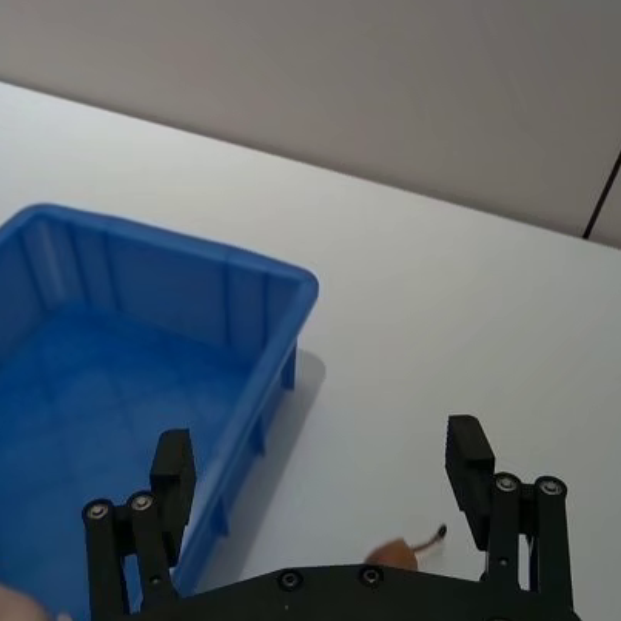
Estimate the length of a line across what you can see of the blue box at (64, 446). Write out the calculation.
Real size ≈ 20.4 cm
Opposite edges: (64, 208), (64, 610)
Apparent size = 610 − 208 = 402 px
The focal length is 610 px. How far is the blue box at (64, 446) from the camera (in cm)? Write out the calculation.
Depth = focal length × real size / apparent size = 610 × 20.4 / 402 = 31.0 cm
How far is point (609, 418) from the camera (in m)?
0.345
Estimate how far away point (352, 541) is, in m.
0.284
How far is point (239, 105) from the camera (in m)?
0.532
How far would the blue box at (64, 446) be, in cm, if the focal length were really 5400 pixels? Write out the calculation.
Depth = focal length × real size / apparent size = 5400 × 20.4 / 402 = 274.0 cm
